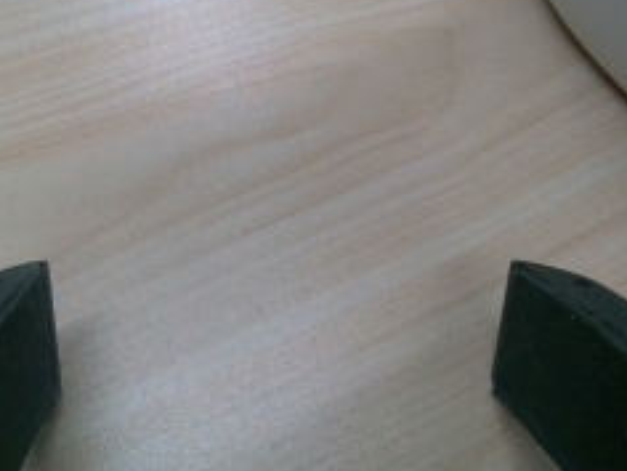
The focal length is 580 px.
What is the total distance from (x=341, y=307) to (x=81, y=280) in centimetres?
5.9

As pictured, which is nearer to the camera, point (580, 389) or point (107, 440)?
point (580, 389)

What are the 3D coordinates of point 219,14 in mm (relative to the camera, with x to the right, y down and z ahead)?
(-29, -67, 175)

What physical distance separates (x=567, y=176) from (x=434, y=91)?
0.041 metres

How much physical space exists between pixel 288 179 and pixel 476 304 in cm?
5.3

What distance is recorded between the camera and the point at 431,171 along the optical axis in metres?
0.156

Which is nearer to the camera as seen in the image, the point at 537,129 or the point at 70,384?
the point at 70,384

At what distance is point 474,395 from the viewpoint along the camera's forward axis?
126 mm

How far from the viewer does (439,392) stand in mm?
125

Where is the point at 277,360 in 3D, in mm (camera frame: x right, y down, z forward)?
(-8, 27, 123)

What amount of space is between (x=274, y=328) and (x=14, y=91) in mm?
97

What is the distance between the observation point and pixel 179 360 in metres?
0.119

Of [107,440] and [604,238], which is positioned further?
[604,238]

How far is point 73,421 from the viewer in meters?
0.109

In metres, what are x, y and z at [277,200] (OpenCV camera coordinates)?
(-0.009, -0.008, 0.144)

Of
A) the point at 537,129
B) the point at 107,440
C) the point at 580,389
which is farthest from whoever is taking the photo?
the point at 537,129

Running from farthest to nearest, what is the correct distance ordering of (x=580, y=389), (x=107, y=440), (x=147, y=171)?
(x=147, y=171) > (x=107, y=440) > (x=580, y=389)

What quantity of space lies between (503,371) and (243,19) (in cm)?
12.5

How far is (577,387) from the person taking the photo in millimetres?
85

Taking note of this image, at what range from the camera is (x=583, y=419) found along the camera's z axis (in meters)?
0.084

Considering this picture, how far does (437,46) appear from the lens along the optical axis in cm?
18.1

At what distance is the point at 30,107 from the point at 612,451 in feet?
0.479

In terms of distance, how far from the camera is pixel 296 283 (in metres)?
0.133
